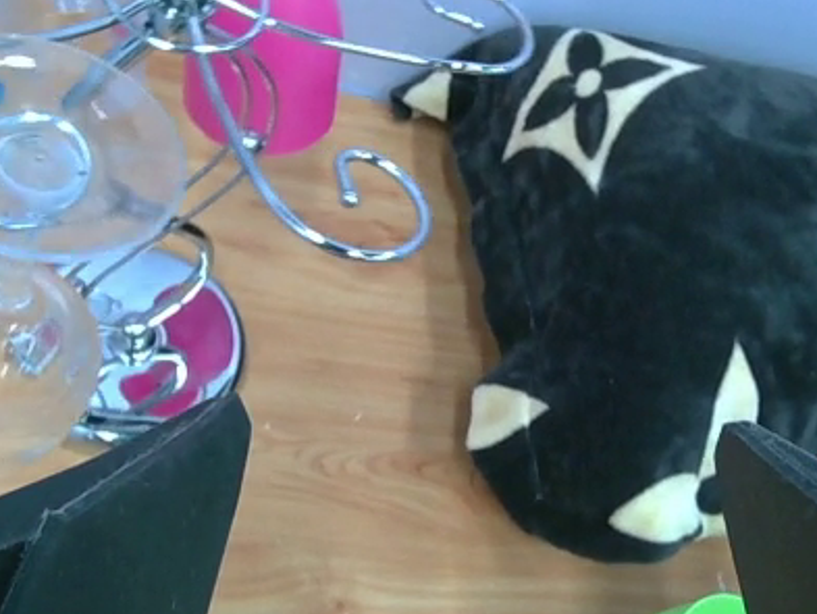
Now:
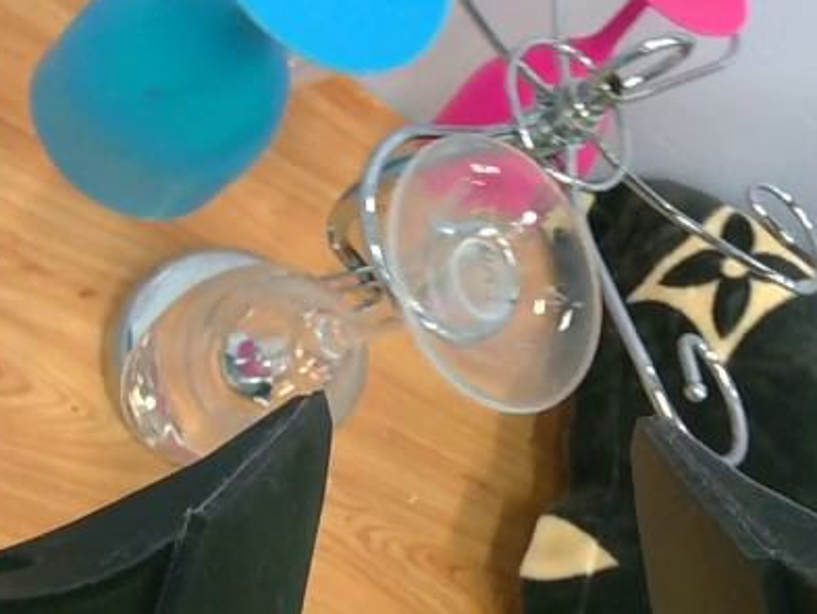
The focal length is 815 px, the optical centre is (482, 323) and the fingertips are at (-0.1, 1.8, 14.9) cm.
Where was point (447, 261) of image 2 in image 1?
out of view
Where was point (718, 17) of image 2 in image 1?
out of view
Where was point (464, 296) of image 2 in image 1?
[21, 186]
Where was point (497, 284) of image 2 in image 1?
[58, 162]
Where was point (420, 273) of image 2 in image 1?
out of view
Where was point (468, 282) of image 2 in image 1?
[21, 172]
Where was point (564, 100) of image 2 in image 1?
out of view
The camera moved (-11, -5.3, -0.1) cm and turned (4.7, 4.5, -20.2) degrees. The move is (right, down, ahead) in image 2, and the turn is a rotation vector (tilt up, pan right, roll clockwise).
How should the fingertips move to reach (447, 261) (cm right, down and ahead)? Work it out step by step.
Match in image 1: out of view, so can't triangulate
Depth ≈ 19.2 cm
Right of the camera = (x - centre x) × depth / focal length = (447 - 482) × 19.2 / 815 = -0.8 cm
Down from the camera = (y - centre y) × depth / focal length = (261 - 323) × 19.2 / 815 = -1.5 cm
From the fingertips = (right, down, depth) - fingertips = (-0.8, -1.5, 19.2) - (-0.1, 1.8, 14.9) = (-0.7, -3.3, 4.3) cm
Between the fingers? no
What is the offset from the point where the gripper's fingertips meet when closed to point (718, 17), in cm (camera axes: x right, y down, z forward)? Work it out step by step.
Match in image 1: out of view, so can't triangulate
Depth ≈ 32.9 cm
Right of the camera = (x - centre x) × depth / focal length = (718 - 482) × 32.9 / 815 = 9.5 cm
Down from the camera = (y - centre y) × depth / focal length = (17 - 323) × 32.9 / 815 = -12.4 cm
From the fingertips = (right, down, depth) - fingertips = (9.5, -12.4, 32.9) - (-0.1, 1.8, 14.9) = (9.6, -14.2, 18.0) cm
Between the fingers? no
